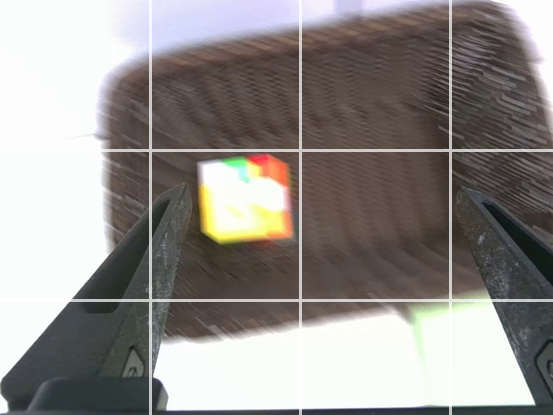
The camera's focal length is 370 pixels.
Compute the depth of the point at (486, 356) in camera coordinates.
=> 292 mm
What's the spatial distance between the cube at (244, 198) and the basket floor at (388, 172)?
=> 141 mm
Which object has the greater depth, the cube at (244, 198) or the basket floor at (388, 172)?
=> The basket floor
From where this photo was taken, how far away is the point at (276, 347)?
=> 321 mm
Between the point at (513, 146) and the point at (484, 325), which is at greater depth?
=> The point at (484, 325)
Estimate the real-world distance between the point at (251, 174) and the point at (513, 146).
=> 187 mm
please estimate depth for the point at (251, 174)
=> 280 mm
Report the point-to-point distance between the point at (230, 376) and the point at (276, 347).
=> 46 mm
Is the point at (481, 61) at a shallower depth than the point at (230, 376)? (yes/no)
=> Yes
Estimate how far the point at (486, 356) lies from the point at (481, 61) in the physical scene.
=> 231 mm
